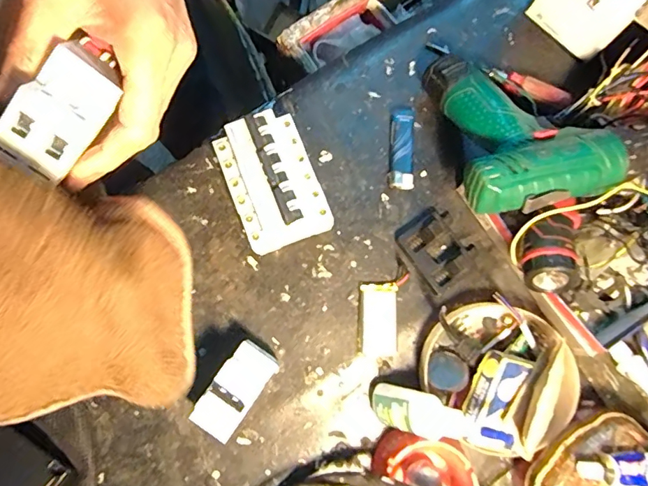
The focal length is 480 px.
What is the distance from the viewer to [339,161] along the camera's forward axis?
0.49 metres

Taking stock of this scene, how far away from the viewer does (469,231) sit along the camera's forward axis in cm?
47.6

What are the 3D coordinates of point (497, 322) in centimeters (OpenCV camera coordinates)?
(16.6, 7.6, 45.7)

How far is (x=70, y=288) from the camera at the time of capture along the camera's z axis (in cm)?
23.7

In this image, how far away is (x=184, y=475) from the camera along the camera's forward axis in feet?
1.45

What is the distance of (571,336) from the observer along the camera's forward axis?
0.44 metres

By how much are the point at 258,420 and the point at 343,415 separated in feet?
0.26

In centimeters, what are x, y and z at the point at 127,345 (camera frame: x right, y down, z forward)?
(-11.4, 6.0, 28.0)

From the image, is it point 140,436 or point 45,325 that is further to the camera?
point 140,436

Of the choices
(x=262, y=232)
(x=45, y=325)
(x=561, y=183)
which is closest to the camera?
(x=45, y=325)

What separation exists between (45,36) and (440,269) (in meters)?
0.35

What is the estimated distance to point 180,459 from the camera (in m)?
0.44

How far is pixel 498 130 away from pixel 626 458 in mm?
285

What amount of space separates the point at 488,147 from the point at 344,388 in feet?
0.84

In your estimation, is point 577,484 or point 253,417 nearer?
point 577,484

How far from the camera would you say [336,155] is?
48.9cm

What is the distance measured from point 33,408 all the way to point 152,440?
164mm

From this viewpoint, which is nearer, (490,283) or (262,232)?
(262,232)

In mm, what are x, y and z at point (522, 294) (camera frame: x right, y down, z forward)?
(194, 50, 467)

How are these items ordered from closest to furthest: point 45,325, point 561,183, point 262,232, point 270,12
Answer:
point 45,325, point 561,183, point 262,232, point 270,12

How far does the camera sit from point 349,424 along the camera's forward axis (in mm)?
448

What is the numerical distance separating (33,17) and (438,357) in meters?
0.39

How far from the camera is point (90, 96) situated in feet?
0.84
